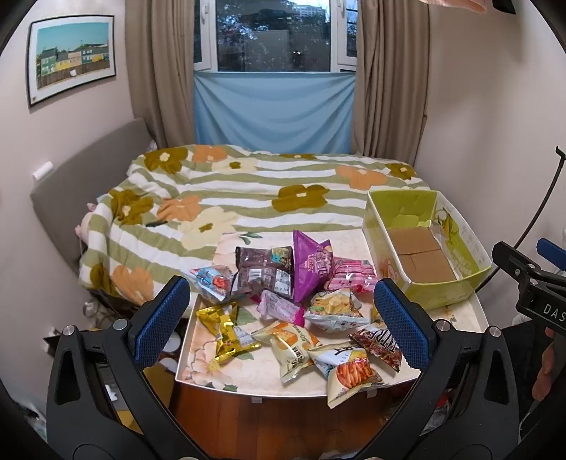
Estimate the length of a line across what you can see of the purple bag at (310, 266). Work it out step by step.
Physical size ≈ 7.5 cm
Edges: (294, 266), (333, 266)
Size in pixels = 333 - 294 = 39 px
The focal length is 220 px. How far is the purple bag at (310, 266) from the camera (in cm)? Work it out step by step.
Distance = focal length · physical size / size in pixels = 220 · 7.5 / 39 = 42.3 cm
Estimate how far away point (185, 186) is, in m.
1.168
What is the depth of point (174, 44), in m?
0.972
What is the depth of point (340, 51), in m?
1.225
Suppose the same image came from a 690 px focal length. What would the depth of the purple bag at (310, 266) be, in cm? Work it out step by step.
Distance = focal length · physical size / size in pixels = 690 · 7.5 / 39 = 132.7 cm
